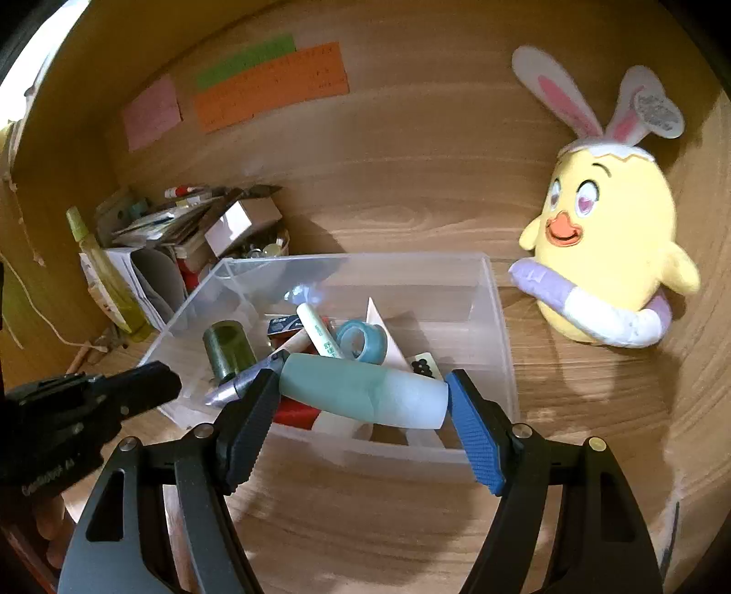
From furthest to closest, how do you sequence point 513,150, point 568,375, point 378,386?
point 513,150
point 568,375
point 378,386

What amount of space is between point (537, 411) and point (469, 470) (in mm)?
90

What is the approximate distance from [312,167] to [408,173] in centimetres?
11.1

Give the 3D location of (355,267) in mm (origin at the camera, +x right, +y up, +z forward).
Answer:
(-4, 31, 241)

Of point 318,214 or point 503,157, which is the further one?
point 318,214

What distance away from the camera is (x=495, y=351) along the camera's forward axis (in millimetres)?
158

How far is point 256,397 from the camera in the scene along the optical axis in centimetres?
9.3

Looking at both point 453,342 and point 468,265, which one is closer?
point 468,265

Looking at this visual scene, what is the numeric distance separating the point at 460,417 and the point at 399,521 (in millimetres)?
105

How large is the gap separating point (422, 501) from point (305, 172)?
1.122 ft

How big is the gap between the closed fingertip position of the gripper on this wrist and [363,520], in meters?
0.104

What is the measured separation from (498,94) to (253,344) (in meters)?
0.363

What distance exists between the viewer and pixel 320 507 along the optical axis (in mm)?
153

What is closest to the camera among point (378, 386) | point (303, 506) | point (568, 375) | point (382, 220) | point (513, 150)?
point (378, 386)

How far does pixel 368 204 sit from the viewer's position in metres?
0.317

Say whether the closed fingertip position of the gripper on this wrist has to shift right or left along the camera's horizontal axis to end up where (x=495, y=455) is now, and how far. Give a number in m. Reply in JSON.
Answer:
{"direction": "right", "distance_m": 0.037}

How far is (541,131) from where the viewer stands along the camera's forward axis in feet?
0.677

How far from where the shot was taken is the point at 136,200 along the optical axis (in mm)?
367

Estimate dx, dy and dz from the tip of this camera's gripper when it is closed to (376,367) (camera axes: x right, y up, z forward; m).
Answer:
(0.006, 0.010, -0.013)

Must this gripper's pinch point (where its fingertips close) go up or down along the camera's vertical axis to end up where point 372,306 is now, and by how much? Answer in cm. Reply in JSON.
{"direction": "up", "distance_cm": 3.4}

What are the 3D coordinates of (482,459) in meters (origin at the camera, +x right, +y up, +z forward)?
(0.038, -0.048, 0.072)

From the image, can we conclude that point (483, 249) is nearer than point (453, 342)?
No

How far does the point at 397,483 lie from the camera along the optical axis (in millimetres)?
160

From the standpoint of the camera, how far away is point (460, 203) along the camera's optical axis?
29.0cm

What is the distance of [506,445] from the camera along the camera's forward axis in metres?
0.067

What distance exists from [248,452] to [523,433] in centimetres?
8.7

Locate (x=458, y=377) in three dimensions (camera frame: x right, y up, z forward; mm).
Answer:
(39, -29, 106)
